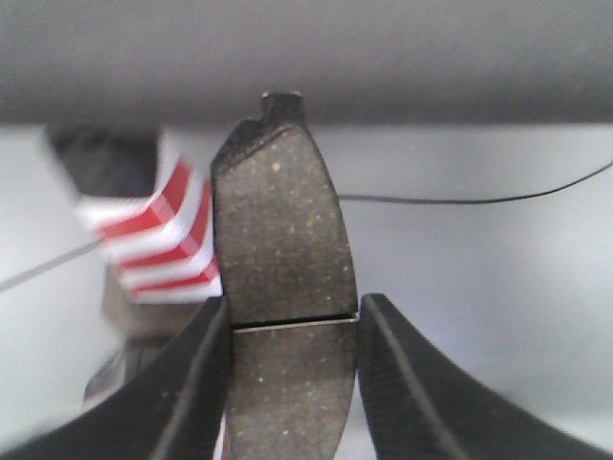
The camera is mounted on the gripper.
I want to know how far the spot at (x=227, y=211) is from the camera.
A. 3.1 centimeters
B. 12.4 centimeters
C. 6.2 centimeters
B
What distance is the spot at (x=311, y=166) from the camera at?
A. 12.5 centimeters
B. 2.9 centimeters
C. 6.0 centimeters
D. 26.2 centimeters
A
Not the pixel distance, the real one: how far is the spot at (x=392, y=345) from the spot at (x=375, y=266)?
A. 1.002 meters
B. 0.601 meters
A
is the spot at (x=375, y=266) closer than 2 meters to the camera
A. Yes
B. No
A
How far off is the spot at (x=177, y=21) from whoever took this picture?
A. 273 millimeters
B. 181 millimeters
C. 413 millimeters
C
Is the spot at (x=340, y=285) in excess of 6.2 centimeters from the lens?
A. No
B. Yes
B
